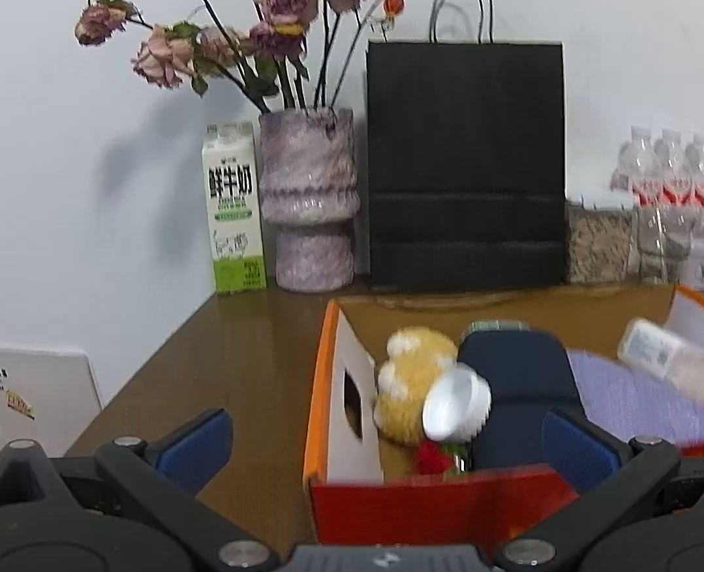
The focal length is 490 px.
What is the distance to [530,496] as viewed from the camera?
0.610ft

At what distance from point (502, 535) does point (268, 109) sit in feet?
1.831

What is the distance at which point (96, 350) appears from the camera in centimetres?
85.8

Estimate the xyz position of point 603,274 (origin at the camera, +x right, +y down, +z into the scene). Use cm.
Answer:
(34.8, -1.7, 61.2)

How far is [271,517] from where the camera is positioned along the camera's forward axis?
263 mm

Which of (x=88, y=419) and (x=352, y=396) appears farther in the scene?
(x=88, y=419)

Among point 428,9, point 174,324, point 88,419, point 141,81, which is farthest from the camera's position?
point 88,419

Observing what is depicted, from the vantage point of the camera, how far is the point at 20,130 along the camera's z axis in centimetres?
74.0

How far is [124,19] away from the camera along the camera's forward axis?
501mm

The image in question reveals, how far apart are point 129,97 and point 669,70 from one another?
0.881m

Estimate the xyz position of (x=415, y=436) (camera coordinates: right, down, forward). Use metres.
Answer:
(0.040, 0.096, 0.300)

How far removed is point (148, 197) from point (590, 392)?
71.7 centimetres

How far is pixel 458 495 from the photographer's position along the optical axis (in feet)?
0.608

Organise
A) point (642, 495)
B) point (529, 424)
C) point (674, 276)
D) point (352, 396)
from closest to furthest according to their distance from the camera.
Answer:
point (642, 495)
point (529, 424)
point (352, 396)
point (674, 276)

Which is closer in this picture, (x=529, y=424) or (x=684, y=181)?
(x=529, y=424)

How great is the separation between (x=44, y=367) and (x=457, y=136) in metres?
0.917

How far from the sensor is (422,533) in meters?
0.194

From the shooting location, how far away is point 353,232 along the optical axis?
67.9 centimetres

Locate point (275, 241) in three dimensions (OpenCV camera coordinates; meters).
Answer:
(-0.109, -0.063, 0.685)

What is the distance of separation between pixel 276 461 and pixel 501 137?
463mm

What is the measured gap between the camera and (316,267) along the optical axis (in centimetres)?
64.6

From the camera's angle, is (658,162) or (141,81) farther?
(141,81)

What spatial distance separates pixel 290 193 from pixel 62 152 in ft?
1.586
